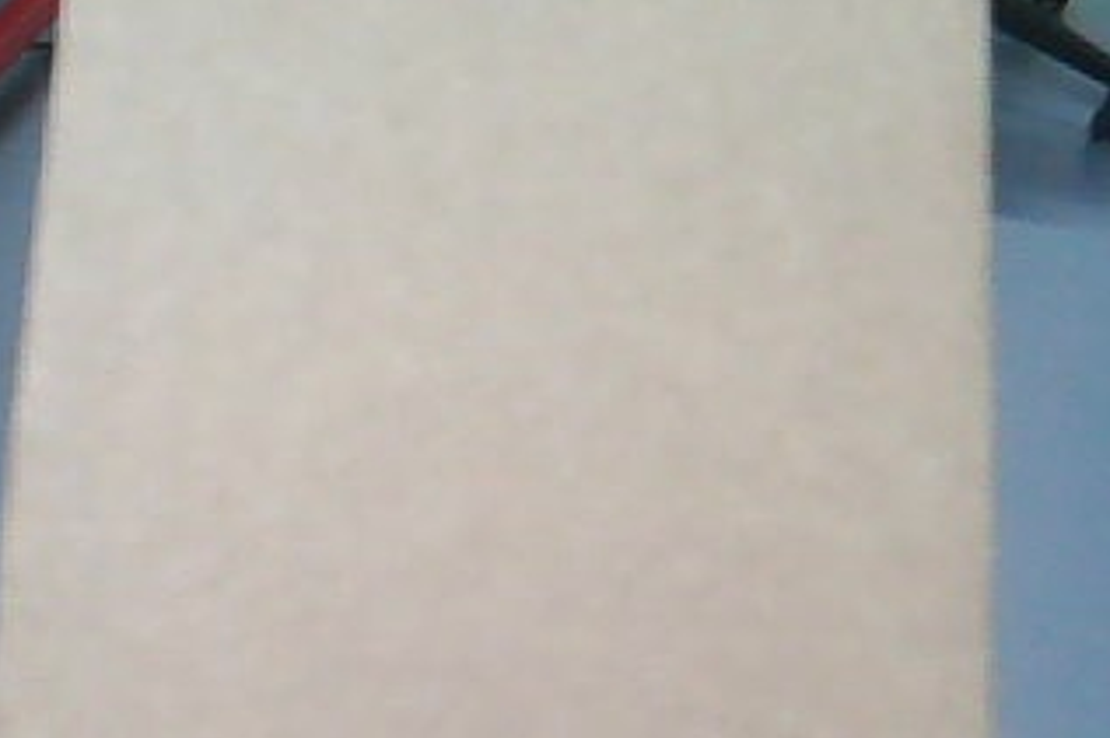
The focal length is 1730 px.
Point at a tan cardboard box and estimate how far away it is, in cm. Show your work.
Position in the image: (474, 543)
Endpoints: (1, 542), (992, 542)
Apparent span = 992 − 1 = 991 px
Real span ≈ 4.6 cm
Distance = focal length × real span ÷ apparent span = 1730 × 4.6 ÷ 991 = 8.0 cm
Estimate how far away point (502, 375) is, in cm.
8.2
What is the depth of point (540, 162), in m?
0.083
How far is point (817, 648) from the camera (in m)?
0.080
